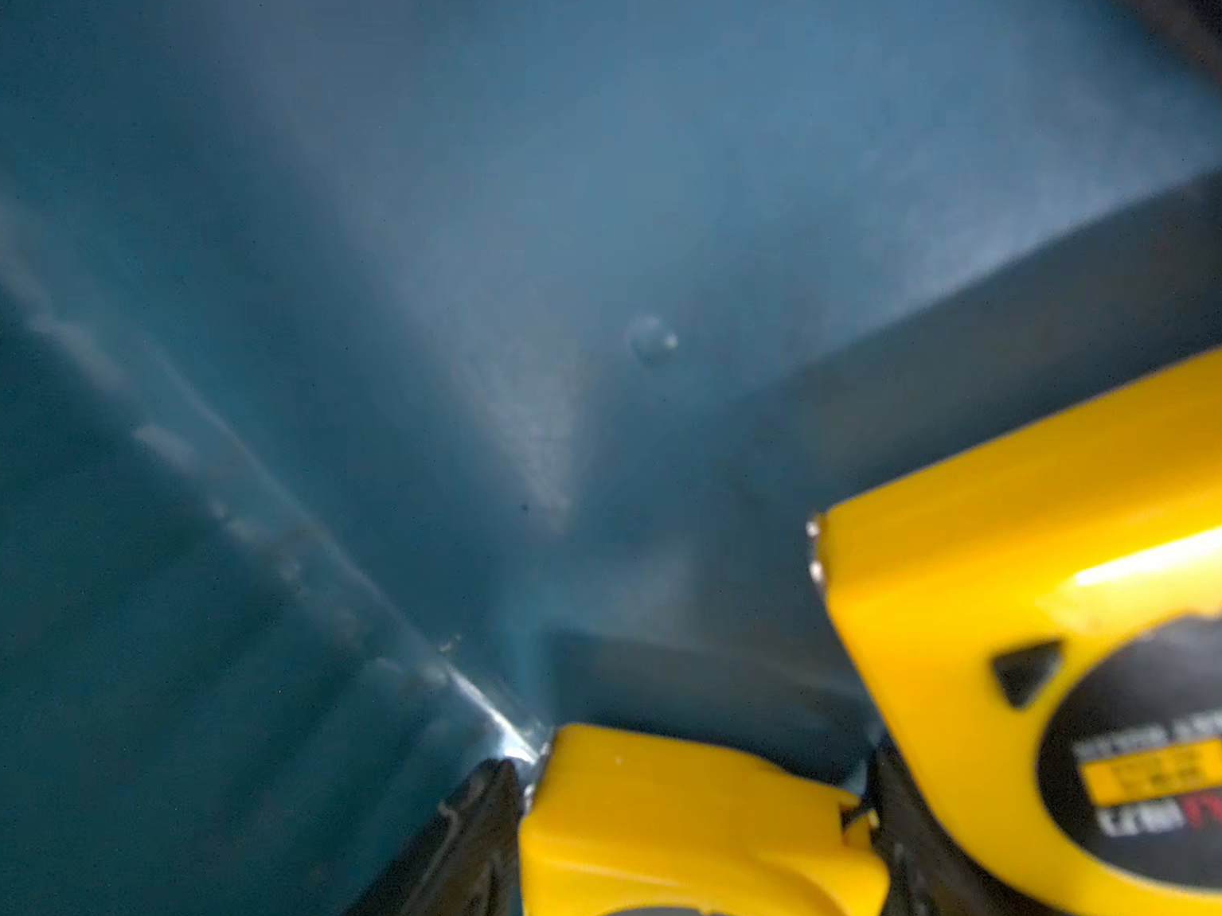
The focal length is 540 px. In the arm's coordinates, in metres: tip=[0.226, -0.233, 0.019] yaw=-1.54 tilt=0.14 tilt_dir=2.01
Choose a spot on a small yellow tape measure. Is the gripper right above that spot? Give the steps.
Small yellow tape measure: pixel (700, 847)
Spot straight below the gripper: (670, 775)
Offset right in the picture ~ 0.006 m
Offset up in the picture ~ 0.011 m (as if seen from straight overhead; perspective puts the point's pixel below the landing spot)
Picture right, in the arm's axes = (cos(yaw), sin(yaw)) = (cos(-1.54), sin(-1.54)) = (0.031, -1.000)
Picture up, in the arm's axes = (-sin(yaw), cos(yaw)) = (1.000, 0.031)
Move = offset right * picture right + offset up * picture up = 0.006 * (0.031, -1.000) + 0.011 * (1.000, 0.031) = (0.011, -0.006) m
Goal = tip + move = (0.226, -0.233) + (0.011, -0.006) = (0.237, -0.239) m
Length of the move = sqrt(0.011**2 + (-0.006)**2) = 0.013 m
Lined up (within 0.02 m)? 0.013 < 0.02, so yes
